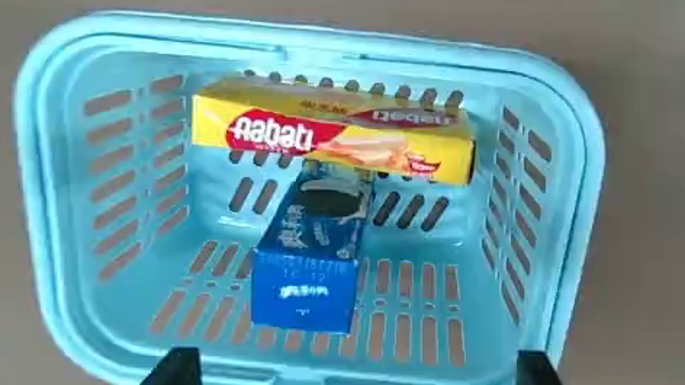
Looking at the gripper, is the blue packet off to its left or its right?

Left.

How far does the long yellow box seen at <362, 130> lie from the point of view of this shot in mm?

About 388 mm.

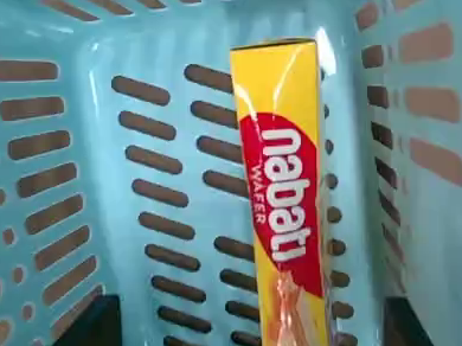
How far does the red logo seen at <281, 155> lie from the point of view of this shot in mm?

About 186 mm.

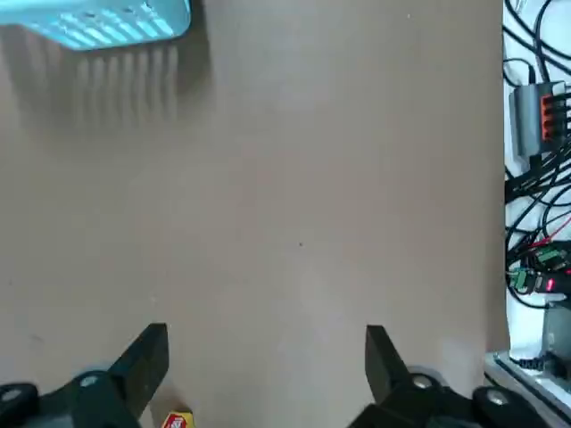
How far does the light blue basket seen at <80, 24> lie from the point of view of this shot in mm?

About 335 mm.

